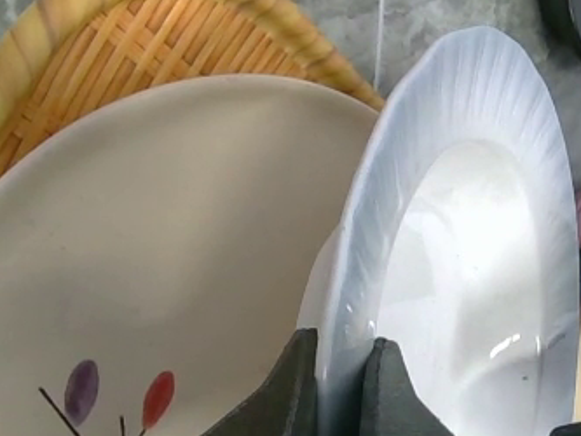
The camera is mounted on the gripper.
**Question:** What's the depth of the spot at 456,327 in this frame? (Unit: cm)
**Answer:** I'd say 21.9 centimetres.

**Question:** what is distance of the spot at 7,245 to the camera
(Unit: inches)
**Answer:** The depth is 6.1 inches.

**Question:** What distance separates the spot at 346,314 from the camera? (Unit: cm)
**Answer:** 12.1 centimetres or so.

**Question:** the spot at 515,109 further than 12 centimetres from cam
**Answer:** yep

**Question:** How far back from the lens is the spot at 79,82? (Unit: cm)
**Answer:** 17.4 centimetres from the camera.

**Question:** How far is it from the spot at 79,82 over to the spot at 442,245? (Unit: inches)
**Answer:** 4.3 inches or so.

